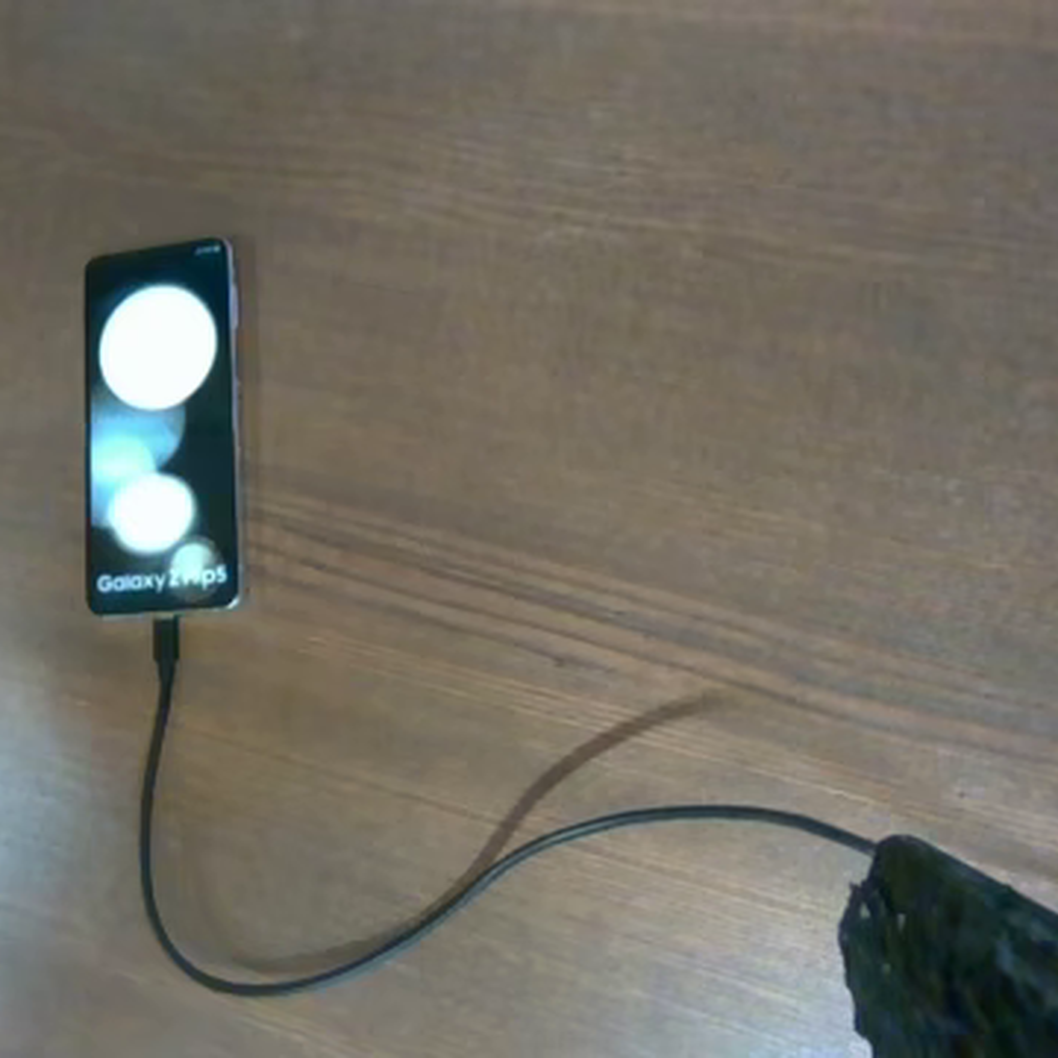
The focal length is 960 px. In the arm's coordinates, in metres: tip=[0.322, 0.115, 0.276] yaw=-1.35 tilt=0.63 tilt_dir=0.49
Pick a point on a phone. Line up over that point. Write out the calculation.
Phone: at (163, 292)
Where the gripper would land: (555, 739)
Offset right in the picture ≈ -0.169 m
Offset up in the picture ≈ 0.194 m
Picture right, in the arm's axes = (cos(yaw), sin(yaw)) = (cos(-1.35), sin(-1.35)) = (0.219, -0.976)
Picture up, in the arm's axes = (-sin(yaw), cos(yaw)) = (0.976, 0.219)
Move = offset right × picture right + offset up × picture up = -0.169 × (0.219, -0.976) + 0.194 × (0.976, 0.219) = (0.152, 0.207) m
New position = tip + move = (0.322, 0.115) + (0.152, 0.207) = (0.474, 0.322) m
Length of the move = √(0.152² + 0.207²) = 0.257 m
Lined up to begin with (within 0.02 m)? 0.257 ≥ 0.02, so no
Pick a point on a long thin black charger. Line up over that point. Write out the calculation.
Long thin black charger: at (736, 812)
Where the gripper would land: (555, 739)
Offset right in the picture ≈ 0.066 m
Offset up in the picture ≈ -0.025 m
Picture right, in the arm's axes = (cos(yaw), sin(yaw)) = (cos(-1.35), sin(-1.35)) = (0.219, -0.976)
Picture up, in the arm's axes = (-sin(yaw), cos(yaw)) = (0.976, 0.219)
Move = offset right × picture right + offset up × picture up = 0.066 × (0.219, -0.976) + (-0.025) × (0.976, 0.219) = (-0.010, -0.070) m
New position = tip + move = (0.322, 0.115) + (-0.010, -0.070) = (0.312, 0.045) m
Length of the move = √((-0.010)² + (-0.070)²) = 0.071 m
Lined up to begin with (within 0.02 m)? 0.071 ≥ 0.02, so no
